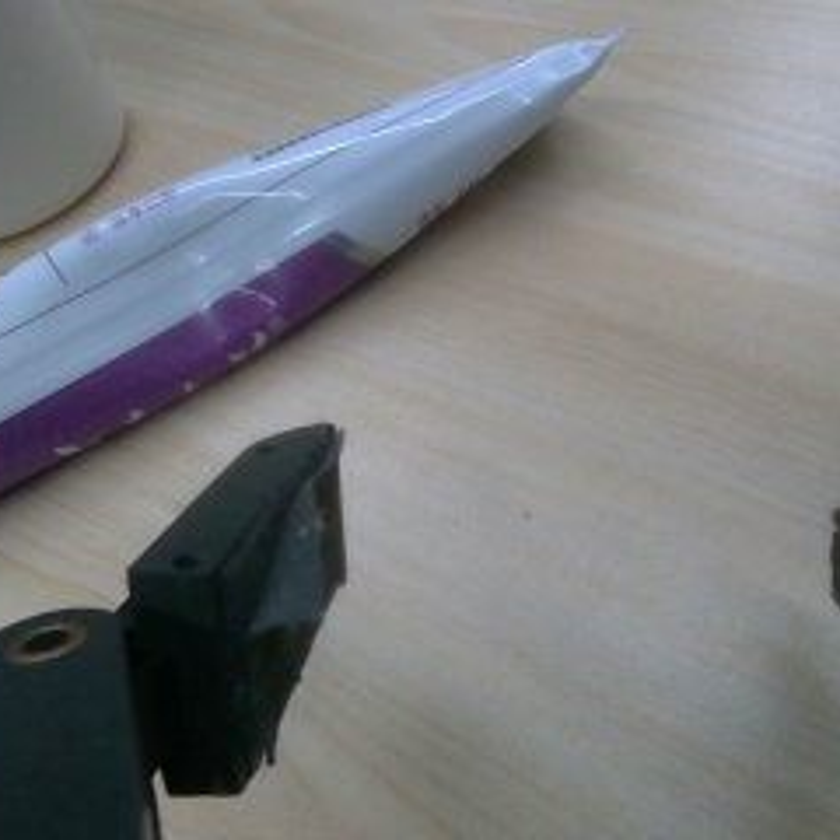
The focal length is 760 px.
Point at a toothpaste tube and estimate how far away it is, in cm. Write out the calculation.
Location: (96, 334)
Endpoints: (137, 199), (226, 366)
Apparent span = sqrt((226 - 137)**2 + (366 - 199)**2) = 189 px
Physical span ~ 3.6 cm
Depth = focal length * physical span / apparent span = 760 * 3.6 / 189 = 14.5 cm
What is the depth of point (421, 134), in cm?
15.6
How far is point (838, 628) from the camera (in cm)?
12.1
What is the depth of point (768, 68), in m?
0.197
